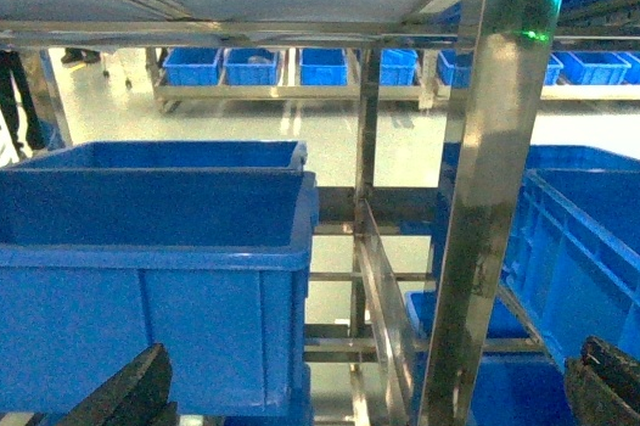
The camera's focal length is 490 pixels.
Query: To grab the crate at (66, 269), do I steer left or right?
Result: left
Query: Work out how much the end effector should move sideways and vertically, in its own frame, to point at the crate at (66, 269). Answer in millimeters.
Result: left by 226, then down by 156
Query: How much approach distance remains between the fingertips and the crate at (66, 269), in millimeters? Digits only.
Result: 260
